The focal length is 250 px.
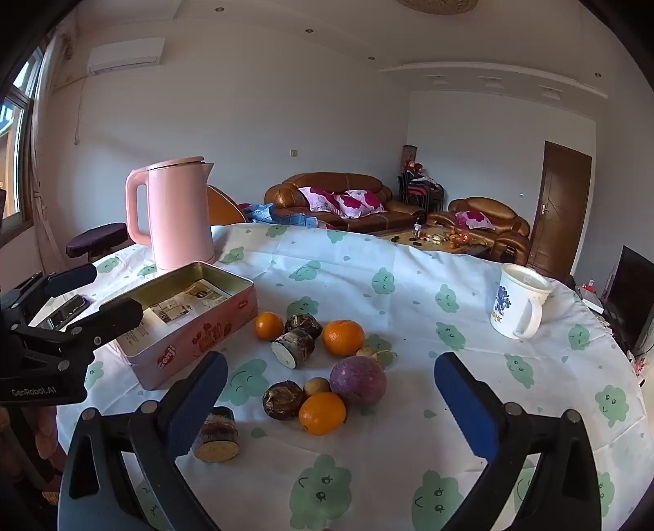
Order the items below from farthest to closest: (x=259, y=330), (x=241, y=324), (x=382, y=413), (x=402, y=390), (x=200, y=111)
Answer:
(x=200, y=111)
(x=241, y=324)
(x=259, y=330)
(x=402, y=390)
(x=382, y=413)

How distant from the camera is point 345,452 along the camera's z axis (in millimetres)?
172

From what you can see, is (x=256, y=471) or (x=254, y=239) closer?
(x=256, y=471)

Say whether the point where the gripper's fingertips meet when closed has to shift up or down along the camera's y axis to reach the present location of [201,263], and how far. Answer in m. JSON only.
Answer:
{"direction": "up", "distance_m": 0.066}

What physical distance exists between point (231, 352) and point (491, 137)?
4.577m

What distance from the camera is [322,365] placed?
26.6cm

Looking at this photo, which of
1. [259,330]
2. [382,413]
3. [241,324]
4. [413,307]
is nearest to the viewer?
[382,413]

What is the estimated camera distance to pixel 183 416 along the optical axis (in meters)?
0.063

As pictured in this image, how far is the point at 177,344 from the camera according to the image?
0.743 ft

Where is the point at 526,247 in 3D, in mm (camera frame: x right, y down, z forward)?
(2548, -443, 2501)

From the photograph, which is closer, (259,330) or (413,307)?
(259,330)

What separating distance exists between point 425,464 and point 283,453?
119mm

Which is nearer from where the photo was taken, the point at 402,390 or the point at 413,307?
the point at 402,390

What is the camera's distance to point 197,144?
6.542ft

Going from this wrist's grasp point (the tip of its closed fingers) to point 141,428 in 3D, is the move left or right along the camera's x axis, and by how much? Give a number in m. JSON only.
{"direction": "left", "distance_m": 0.057}

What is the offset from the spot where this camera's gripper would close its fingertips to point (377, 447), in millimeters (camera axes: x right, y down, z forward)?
(39, 104, 48)

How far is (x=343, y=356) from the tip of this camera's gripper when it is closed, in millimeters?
160

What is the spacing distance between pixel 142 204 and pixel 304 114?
217.8cm

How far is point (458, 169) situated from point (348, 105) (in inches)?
83.28

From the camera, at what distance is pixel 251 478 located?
0.142m

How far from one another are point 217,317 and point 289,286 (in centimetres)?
16.9

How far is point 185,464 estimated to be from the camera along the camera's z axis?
138 mm

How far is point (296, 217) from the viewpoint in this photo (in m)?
1.757

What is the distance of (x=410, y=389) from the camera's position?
236 millimetres

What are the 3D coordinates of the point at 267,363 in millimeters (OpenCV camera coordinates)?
(-70, 91, 262)

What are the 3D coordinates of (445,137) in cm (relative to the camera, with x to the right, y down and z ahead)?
(203.5, -255.3, 356.3)

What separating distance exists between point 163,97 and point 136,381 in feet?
8.792
